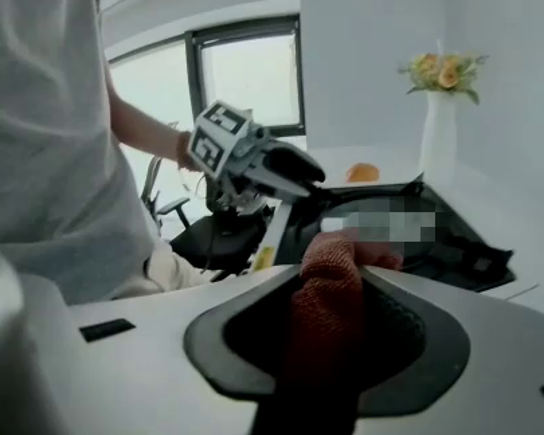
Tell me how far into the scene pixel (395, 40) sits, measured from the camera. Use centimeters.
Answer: 81.6
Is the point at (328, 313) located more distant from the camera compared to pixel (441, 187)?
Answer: no
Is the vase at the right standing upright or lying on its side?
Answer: Standing upright
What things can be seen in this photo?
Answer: A vase of flowers, a dark chair, windows, a white table, a dark tray, an orange object, a reddish textured object, a person and a gripper device with square markers
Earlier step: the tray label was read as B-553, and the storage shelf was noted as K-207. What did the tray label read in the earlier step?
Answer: The tray label read B-553.
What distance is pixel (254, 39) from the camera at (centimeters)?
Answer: 124.6
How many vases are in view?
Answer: There is one vase in view.
